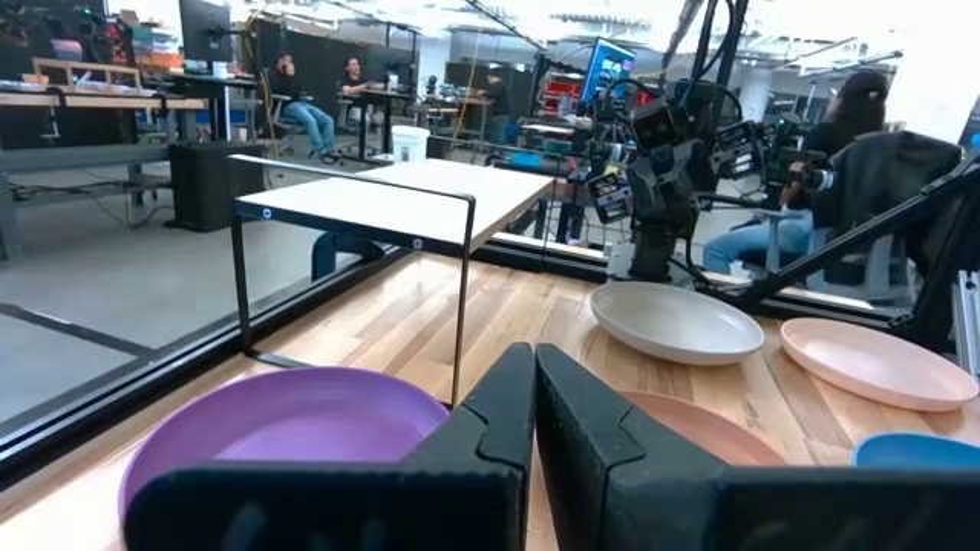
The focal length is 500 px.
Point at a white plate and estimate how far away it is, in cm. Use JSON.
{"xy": [671, 322], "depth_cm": 63.0}
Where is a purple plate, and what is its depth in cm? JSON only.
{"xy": [325, 414], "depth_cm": 37.4}
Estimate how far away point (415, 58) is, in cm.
436.7
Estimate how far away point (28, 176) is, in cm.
295.2
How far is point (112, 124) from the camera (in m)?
3.011
